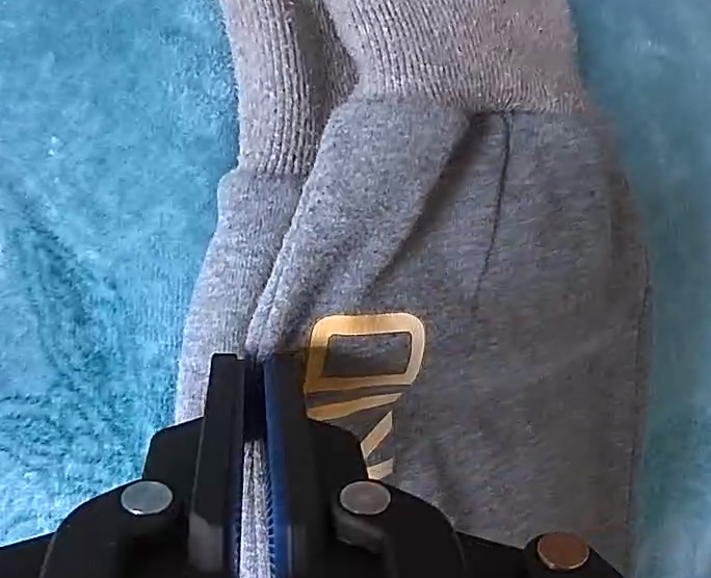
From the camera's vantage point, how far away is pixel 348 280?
0.13 m

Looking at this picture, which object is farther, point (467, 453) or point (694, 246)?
point (694, 246)

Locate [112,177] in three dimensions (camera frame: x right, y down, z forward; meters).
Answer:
(-0.057, -0.026, 0.142)

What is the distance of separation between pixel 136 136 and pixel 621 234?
0.453ft

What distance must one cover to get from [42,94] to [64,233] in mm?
34

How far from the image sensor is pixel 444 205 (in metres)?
0.14

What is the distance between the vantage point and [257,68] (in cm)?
13.7

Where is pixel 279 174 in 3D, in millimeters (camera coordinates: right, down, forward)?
(-17, -25, 138)

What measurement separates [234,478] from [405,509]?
0.96 inches

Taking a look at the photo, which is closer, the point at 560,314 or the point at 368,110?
the point at 368,110

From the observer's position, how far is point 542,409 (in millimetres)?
157

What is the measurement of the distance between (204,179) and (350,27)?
5.2 cm

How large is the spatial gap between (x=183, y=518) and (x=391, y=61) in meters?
0.10

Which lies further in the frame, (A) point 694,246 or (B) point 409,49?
(A) point 694,246

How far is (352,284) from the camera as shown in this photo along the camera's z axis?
0.423ft

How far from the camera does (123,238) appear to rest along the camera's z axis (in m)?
0.14

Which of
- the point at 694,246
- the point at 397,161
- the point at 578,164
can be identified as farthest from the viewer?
the point at 694,246

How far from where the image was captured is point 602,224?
0.17 meters

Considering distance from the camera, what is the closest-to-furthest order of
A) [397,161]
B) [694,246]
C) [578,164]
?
1. [397,161]
2. [578,164]
3. [694,246]

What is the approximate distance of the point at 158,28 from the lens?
145 millimetres

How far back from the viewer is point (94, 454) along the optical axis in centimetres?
14.1

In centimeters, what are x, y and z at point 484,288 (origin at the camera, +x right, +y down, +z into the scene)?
(3.0, 0.0, 14.6)

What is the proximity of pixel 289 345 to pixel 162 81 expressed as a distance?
0.07 meters
